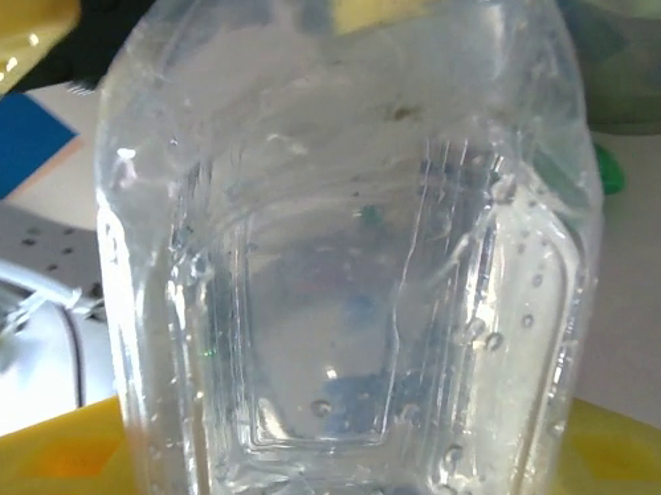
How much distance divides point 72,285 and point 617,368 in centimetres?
42.0

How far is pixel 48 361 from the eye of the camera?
67.9cm

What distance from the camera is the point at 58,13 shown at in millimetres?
59

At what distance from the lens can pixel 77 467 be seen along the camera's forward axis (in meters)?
0.074

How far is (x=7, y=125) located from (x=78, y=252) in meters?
0.323

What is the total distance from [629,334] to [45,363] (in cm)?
66.6

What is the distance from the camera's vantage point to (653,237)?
39.8cm

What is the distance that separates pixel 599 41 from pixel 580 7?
3.8 cm

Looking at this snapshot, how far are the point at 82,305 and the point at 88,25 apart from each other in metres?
0.364

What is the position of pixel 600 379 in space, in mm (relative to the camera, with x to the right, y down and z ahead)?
(190, 93, 368)

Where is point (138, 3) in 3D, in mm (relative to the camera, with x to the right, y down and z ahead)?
(-51, -65, 134)

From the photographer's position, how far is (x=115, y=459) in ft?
0.221

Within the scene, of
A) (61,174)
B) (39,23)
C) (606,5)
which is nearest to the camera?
(39,23)

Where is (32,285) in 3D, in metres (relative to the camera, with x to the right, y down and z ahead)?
(-0.246, 0.031, 0.429)

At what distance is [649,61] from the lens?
37.0cm

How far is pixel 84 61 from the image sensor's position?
13.2 centimetres

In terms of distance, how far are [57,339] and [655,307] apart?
68.1cm

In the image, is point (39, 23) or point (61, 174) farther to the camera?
point (61, 174)

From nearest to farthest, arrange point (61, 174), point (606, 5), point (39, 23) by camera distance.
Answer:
point (39, 23), point (606, 5), point (61, 174)

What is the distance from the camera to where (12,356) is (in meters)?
0.722

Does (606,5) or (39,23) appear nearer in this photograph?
(39,23)

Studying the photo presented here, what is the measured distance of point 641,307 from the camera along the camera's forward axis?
14.89 inches
